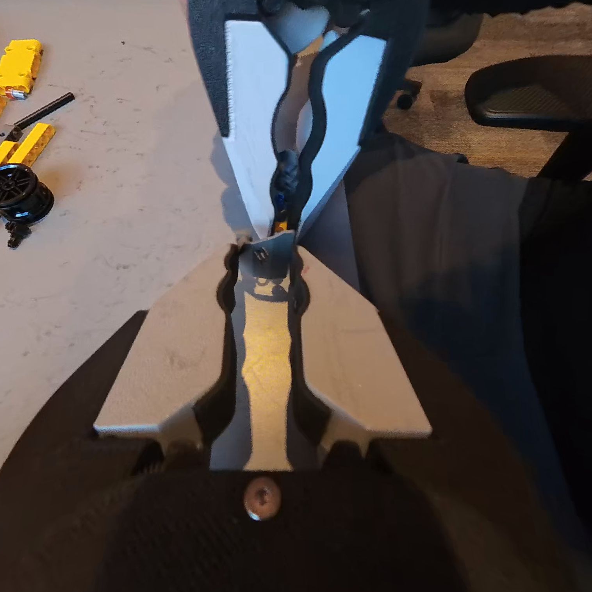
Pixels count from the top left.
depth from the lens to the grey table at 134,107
About 21.8 cm.

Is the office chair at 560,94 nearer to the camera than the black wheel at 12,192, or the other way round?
The black wheel.

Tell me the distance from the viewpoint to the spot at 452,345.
About 26.5 cm.

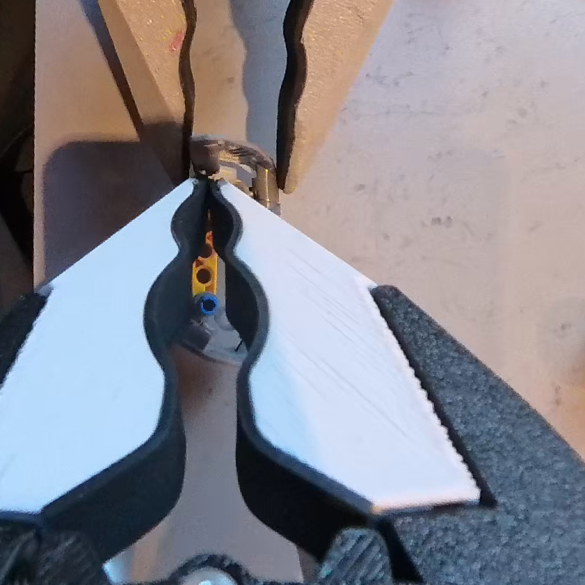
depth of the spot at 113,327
About 8.6 cm.

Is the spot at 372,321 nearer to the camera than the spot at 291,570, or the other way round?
The spot at 372,321.

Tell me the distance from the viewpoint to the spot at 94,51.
About 17.0 cm.

